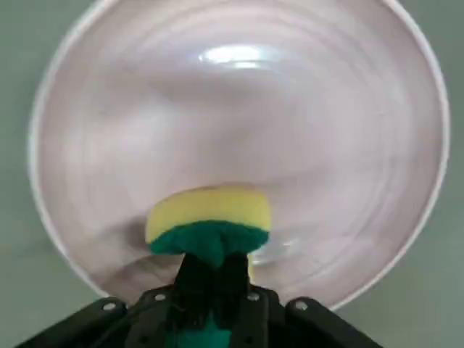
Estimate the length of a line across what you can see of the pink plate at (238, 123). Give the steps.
Physical size: about 19.6 cm
Opposite edges: (29, 154), (447, 154)
Apparent size = 447 - 29 = 418 px
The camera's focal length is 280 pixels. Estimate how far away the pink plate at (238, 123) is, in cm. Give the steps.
Depth = focal length * physical size / apparent size = 280 * 19.6 / 418 = 13.1 cm
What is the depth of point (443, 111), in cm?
12.8
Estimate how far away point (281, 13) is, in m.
0.12
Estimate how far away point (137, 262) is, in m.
0.17
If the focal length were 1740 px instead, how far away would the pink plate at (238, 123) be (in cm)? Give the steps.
Depth = focal length * physical size / apparent size = 1740 * 19.6 / 418 = 81.6 cm
